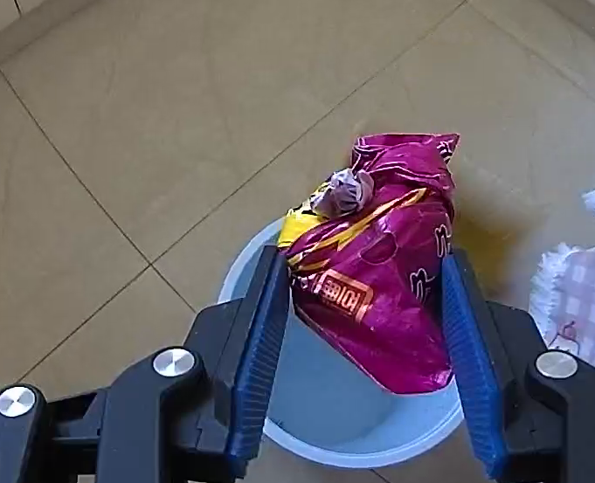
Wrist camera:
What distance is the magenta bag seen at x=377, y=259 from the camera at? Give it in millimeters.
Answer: Approximately 118mm
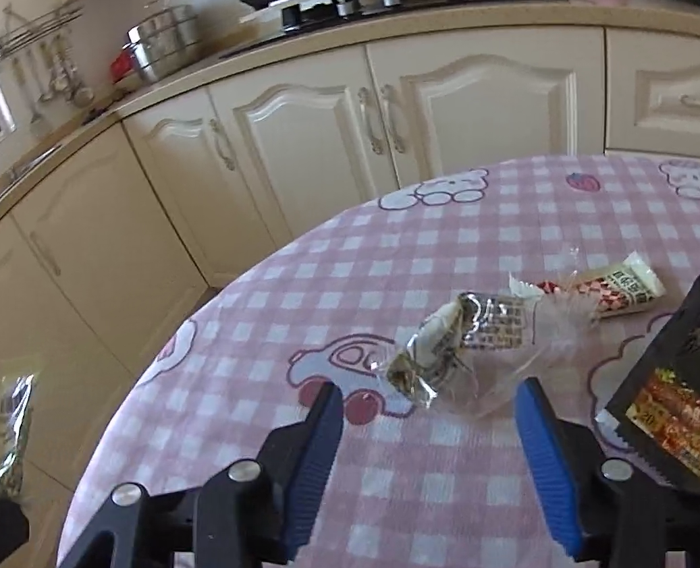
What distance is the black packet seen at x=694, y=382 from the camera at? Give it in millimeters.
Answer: Approximately 115mm
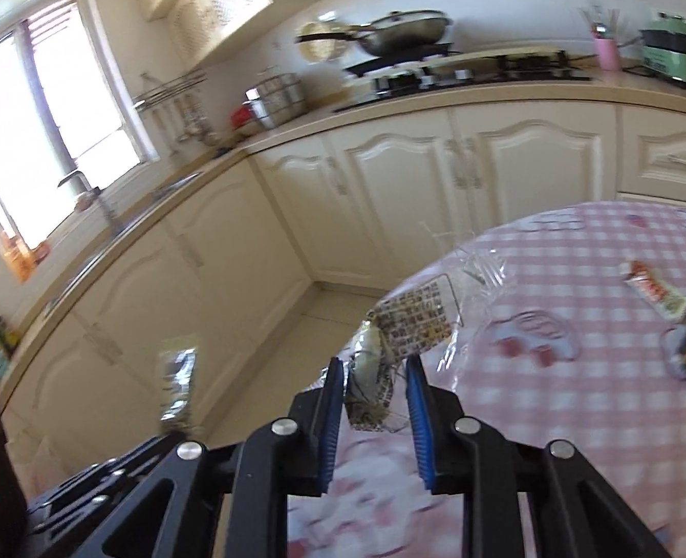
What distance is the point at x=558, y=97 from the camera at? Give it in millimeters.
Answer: Approximately 476mm
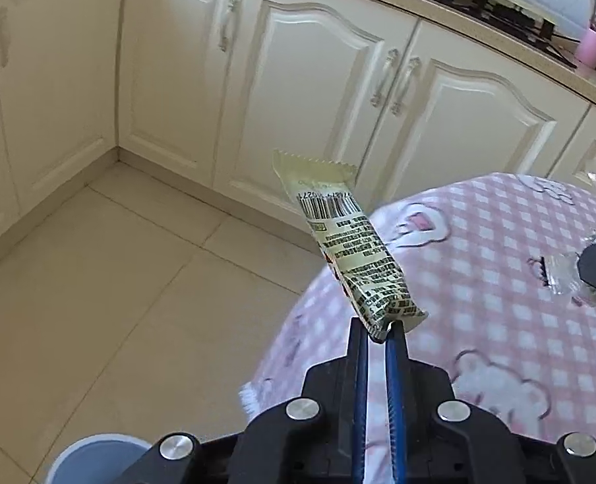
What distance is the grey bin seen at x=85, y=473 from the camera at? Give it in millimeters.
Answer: Approximately 528mm
